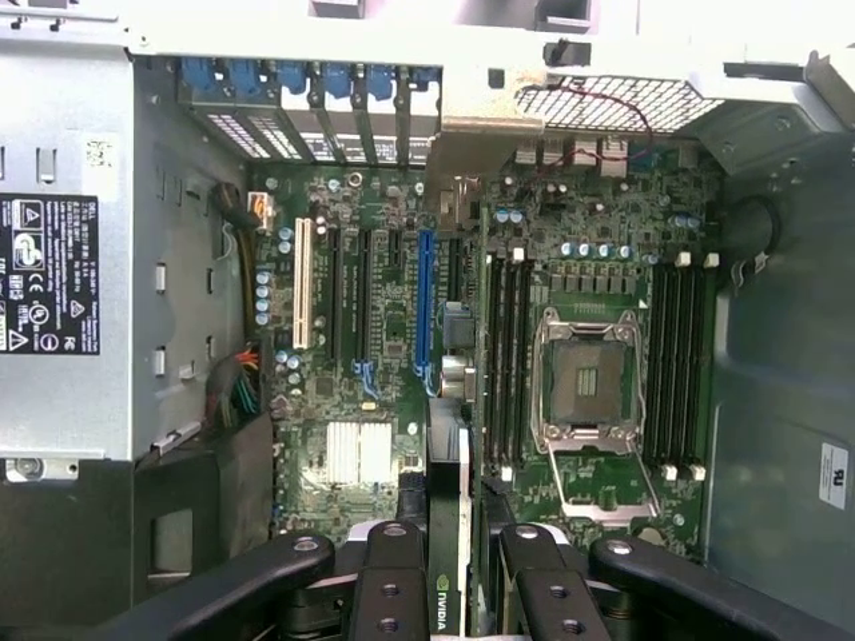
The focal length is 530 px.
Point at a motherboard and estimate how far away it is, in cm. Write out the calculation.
Location: (541, 301)
Opposite edges: (259, 334), (710, 351)
Apparent size = sqrt((710 - 259)^2 + (351 - 334)^2) = 451 px
Real size ≈ 31.4 cm
Distance = focal length * real size / apparent size = 530 * 31.4 / 451 = 36.9 cm
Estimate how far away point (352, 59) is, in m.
0.206
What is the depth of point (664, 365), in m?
0.369
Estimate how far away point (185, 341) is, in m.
0.268
